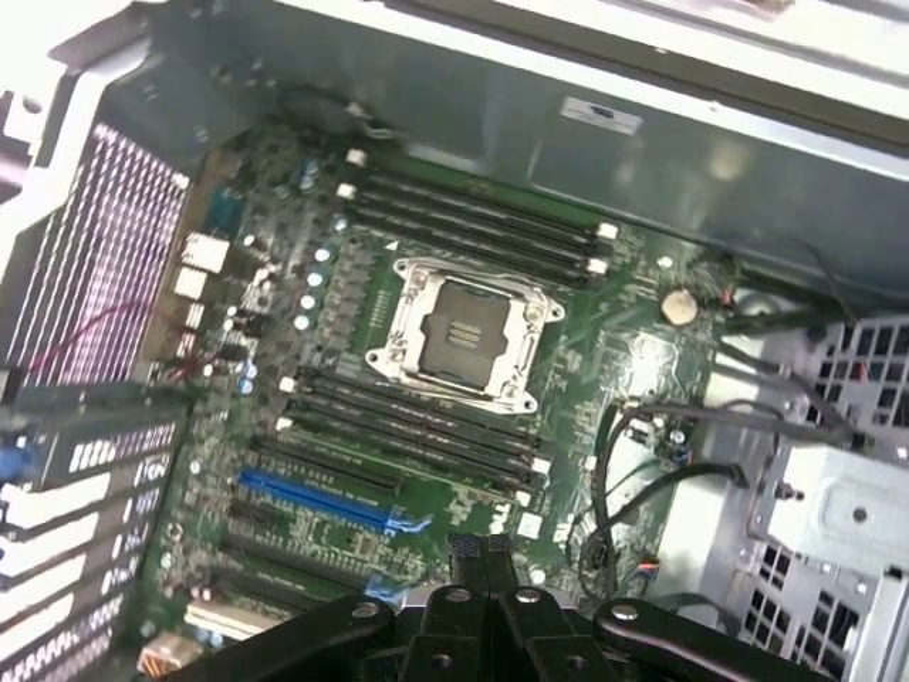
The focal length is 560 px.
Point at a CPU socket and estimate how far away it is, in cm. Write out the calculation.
Pixel: (465, 333)
Opposite edges: (396, 314), (533, 355)
Size in pixels = √((533 - 396)² + (355 - 314)²) = 143 px
True size ≈ 8.3 cm
Depth = focal length · true size / size in pixels = 560 · 8.3 / 143 = 32.5 cm
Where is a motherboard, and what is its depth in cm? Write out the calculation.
Pixel: (421, 334)
Opposite edges: (163, 370), (594, 460)
Size in pixels = √((594 - 163)² + (460 - 370)²) = 440 px
True size ≈ 25.3 cm
Depth = focal length · true size / size in pixels = 560 · 25.3 / 440 = 32.2 cm
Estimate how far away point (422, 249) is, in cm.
32.9
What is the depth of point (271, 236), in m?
0.332
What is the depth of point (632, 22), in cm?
18.0
